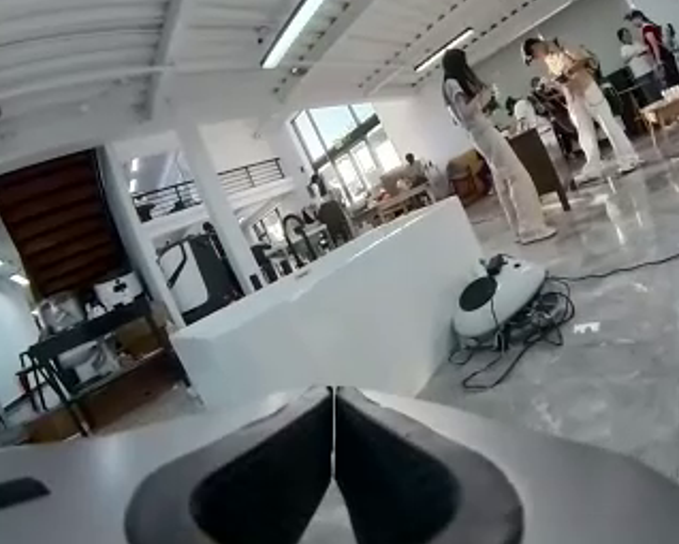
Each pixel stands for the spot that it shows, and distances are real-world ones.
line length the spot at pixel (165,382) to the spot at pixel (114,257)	2.41 metres
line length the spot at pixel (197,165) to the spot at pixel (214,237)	0.92 metres
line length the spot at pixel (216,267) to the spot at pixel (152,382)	1.51 metres
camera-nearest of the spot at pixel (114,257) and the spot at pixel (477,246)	the spot at pixel (477,246)
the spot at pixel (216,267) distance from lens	3.76 metres
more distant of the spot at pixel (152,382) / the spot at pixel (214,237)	the spot at pixel (214,237)
